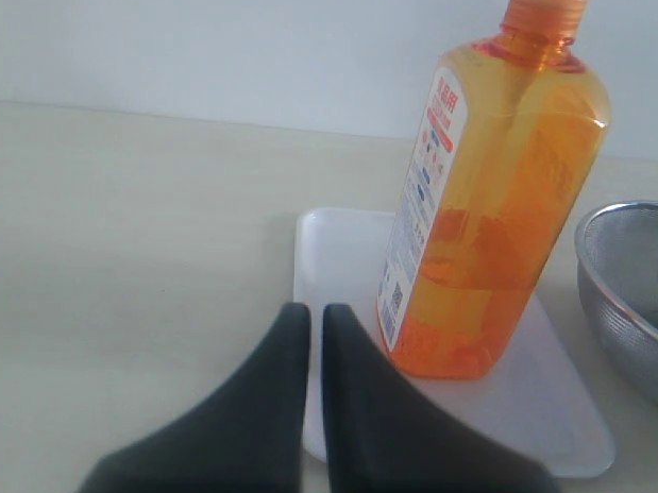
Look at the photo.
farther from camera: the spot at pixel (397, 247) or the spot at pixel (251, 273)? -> the spot at pixel (251, 273)
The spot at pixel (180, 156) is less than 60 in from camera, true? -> yes
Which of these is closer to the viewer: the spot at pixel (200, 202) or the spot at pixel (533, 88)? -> the spot at pixel (533, 88)
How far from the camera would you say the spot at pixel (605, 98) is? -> 10.3 in
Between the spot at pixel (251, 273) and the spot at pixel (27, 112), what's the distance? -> 15.9 in
